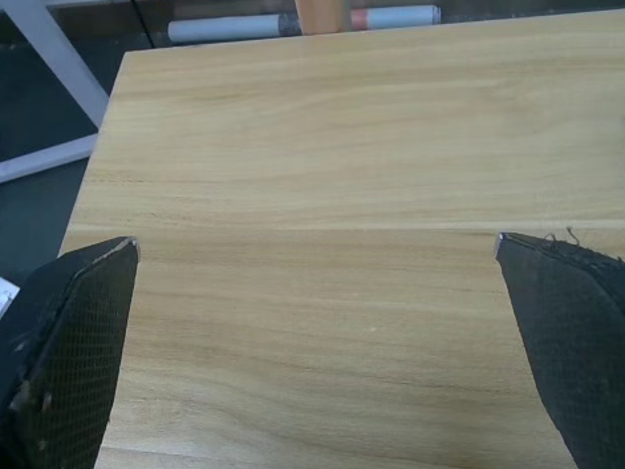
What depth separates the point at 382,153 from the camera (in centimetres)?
20.8

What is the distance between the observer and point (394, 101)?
0.219 metres

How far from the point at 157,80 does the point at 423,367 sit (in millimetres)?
184

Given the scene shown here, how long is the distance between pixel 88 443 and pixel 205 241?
0.435 ft

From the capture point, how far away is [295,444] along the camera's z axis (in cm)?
16.5

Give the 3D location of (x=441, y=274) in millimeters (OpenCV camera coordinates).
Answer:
(43, 13, 182)

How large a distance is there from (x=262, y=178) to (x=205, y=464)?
0.353 feet

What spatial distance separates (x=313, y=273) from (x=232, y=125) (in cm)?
8.2

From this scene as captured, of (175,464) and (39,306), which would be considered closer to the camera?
(39,306)

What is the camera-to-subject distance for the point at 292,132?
0.221 m

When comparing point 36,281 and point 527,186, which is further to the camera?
point 527,186

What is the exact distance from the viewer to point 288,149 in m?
0.218

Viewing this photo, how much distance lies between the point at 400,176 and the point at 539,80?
2.75 inches

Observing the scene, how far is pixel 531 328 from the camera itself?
97 mm

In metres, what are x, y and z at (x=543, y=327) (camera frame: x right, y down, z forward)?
(0.039, 0.016, 0.092)

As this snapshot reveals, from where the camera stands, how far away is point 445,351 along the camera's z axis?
0.170 meters

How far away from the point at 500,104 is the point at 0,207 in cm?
117.8

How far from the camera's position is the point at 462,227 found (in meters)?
0.188

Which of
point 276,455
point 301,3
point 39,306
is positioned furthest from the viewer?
point 301,3

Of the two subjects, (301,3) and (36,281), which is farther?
(301,3)

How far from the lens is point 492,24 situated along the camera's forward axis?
0.228 m

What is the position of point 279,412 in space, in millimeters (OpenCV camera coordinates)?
(-11, 57, 170)

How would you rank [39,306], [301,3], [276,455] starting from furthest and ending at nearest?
[301,3] > [276,455] > [39,306]
